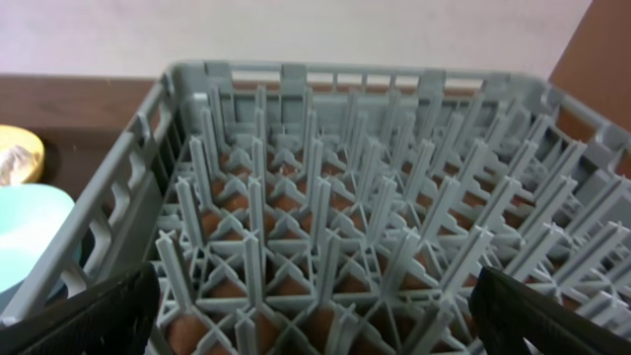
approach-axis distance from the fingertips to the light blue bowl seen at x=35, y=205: 17.0 cm
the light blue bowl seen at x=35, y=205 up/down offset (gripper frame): 6.9 cm down
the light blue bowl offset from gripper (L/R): 24.5 cm left
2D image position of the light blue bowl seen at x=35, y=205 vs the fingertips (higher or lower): higher
